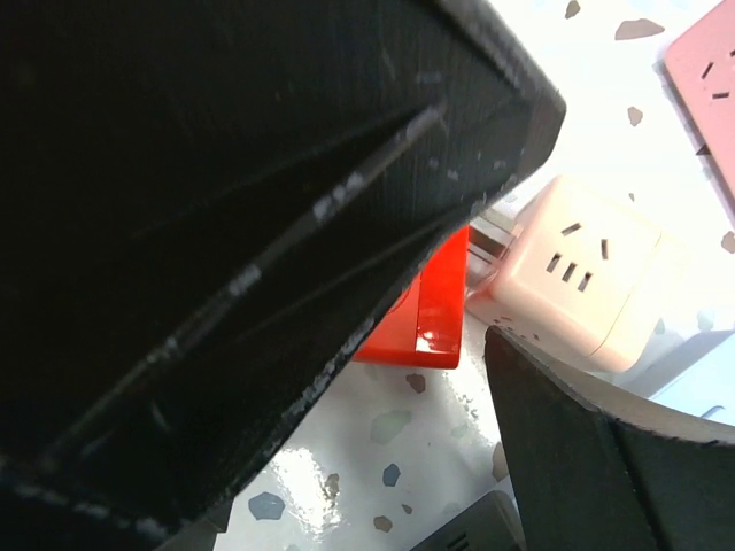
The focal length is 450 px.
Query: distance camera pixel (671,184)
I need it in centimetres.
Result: Approximately 22.4 cm.
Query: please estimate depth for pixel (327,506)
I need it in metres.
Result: I'd estimate 0.199 m.
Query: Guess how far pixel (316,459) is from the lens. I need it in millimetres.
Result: I'd estimate 202 mm.
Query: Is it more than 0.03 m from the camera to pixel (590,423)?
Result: Yes.
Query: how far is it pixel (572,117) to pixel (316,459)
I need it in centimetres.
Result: roughly 20.9 cm
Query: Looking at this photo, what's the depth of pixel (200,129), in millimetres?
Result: 36 mm from the camera.
